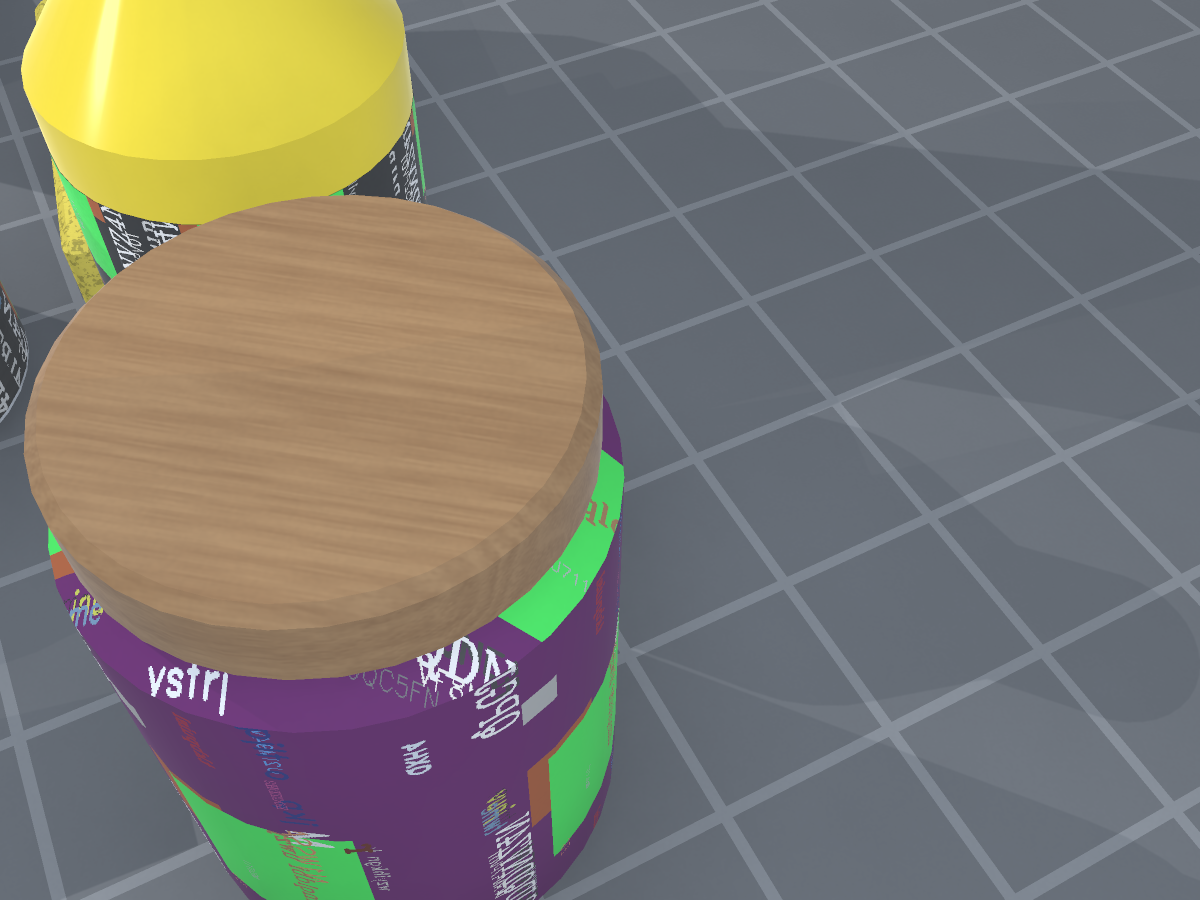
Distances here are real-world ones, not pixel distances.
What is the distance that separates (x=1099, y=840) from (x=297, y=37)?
198 millimetres

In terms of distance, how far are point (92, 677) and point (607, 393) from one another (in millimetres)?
127

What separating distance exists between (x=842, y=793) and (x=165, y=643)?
139 millimetres

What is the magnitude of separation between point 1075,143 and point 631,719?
0.722ft

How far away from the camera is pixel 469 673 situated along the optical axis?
149 mm

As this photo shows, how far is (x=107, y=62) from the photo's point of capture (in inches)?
7.85

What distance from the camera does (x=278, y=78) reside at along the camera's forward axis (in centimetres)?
20.2

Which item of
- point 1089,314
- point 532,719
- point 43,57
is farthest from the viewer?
point 1089,314

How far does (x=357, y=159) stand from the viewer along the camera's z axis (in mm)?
217

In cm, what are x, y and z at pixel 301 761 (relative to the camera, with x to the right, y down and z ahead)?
(-3.6, 3.8, 15.2)

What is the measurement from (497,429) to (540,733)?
0.047 metres

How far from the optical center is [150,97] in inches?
7.85

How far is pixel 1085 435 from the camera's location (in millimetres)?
290

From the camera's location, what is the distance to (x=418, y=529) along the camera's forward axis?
13.9 centimetres

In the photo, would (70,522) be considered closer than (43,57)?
Yes

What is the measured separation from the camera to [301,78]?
0.670 feet

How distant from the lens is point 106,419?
149 millimetres

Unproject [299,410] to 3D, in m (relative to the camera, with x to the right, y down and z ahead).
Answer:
(-0.036, -0.005, 0.150)

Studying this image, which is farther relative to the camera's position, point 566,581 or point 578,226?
point 578,226

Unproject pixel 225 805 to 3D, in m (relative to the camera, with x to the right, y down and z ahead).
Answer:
(-0.051, 0.048, 0.171)

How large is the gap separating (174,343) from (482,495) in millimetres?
46

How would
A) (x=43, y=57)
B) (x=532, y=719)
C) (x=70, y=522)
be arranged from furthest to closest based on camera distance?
(x=43, y=57) → (x=532, y=719) → (x=70, y=522)
